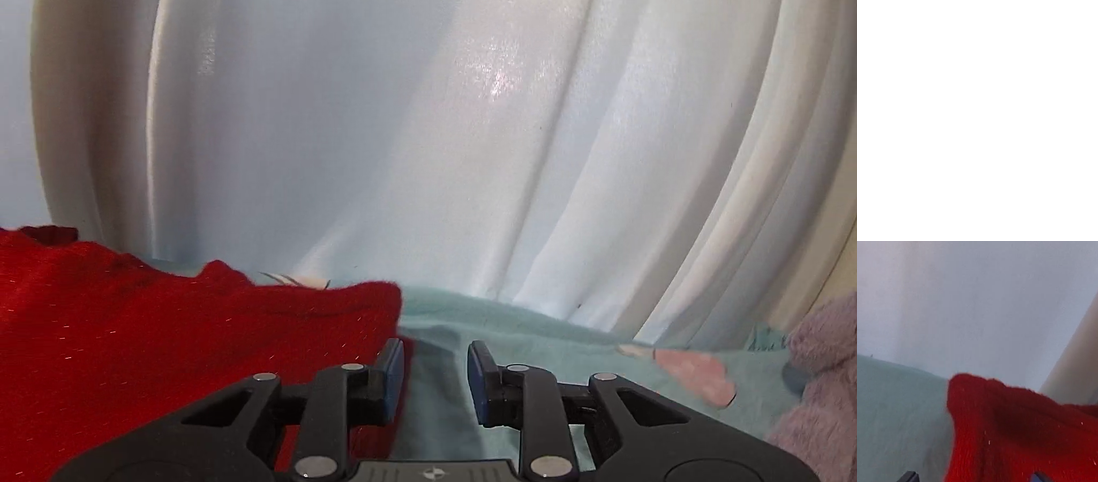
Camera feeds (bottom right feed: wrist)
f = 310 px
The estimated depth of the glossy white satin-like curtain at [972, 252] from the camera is 11.1 in.
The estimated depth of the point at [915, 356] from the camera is 14.1 in.
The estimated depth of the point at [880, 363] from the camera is 13.0 in.
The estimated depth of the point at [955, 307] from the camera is 12.5 in.
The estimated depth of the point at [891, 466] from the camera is 9.1 in.
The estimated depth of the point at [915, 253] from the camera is 11.5 in.
